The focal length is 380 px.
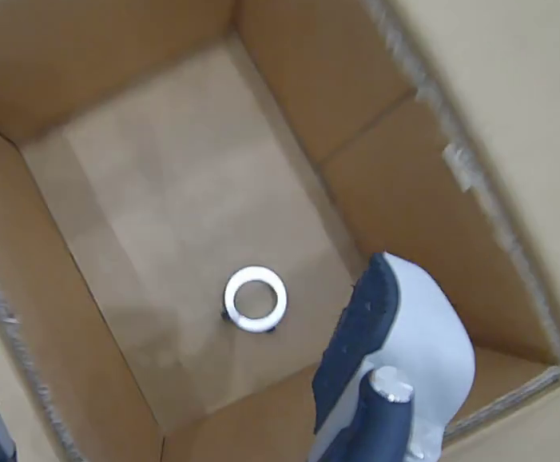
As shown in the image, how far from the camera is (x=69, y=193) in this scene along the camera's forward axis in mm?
300

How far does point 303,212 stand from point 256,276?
0.224ft

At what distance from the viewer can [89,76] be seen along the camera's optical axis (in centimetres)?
27.5

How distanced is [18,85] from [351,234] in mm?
282

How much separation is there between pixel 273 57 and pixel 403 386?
290mm

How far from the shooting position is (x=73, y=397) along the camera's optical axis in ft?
0.57

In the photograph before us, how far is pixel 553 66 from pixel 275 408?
249mm

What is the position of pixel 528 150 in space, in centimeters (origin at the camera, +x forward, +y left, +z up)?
(19.6, -10.8, 3.5)

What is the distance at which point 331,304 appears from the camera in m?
0.34

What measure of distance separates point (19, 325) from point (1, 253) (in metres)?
0.04

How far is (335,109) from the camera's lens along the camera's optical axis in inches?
10.93

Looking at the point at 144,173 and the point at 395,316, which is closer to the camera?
the point at 395,316

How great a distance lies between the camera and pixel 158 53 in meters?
0.30

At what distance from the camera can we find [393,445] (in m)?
0.07

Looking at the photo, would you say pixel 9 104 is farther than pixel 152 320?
No

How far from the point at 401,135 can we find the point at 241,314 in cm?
17.6

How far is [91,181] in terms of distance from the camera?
0.30 m

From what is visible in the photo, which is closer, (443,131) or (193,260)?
(443,131)

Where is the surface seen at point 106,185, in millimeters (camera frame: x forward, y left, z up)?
(308, 147, 40)

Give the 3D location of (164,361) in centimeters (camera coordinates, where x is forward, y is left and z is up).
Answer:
(30.4, 9.6, -11.1)

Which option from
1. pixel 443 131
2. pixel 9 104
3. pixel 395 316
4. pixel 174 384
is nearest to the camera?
pixel 395 316

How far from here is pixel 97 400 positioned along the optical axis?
201 millimetres

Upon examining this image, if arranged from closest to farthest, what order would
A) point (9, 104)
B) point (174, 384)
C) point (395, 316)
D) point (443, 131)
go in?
point (395, 316), point (443, 131), point (9, 104), point (174, 384)
